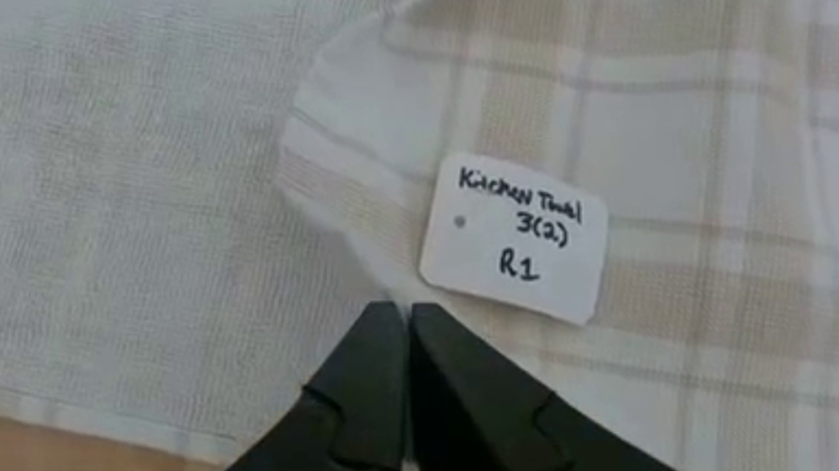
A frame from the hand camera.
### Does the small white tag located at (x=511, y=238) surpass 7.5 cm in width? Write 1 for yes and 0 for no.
0

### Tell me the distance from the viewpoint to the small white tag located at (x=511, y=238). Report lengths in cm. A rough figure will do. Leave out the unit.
18

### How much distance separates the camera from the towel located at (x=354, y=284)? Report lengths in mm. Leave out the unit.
188

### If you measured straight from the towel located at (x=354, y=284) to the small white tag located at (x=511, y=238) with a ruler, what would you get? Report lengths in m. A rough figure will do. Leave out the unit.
0.04

